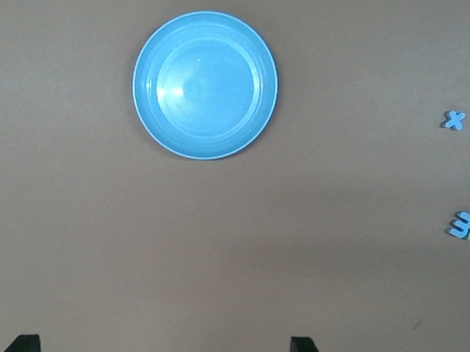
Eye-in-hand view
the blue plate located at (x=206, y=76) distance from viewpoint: 59.5 cm
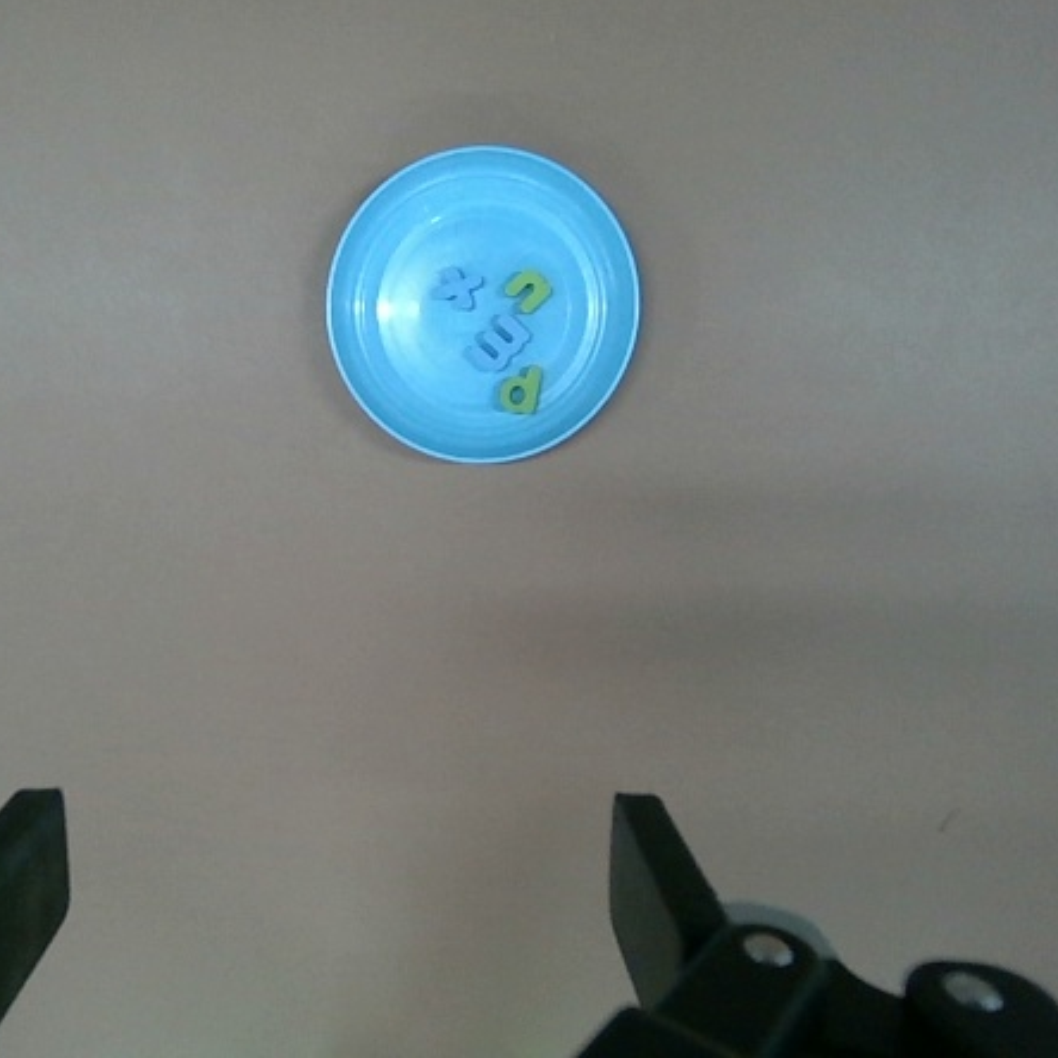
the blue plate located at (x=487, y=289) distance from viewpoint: 60.6 cm
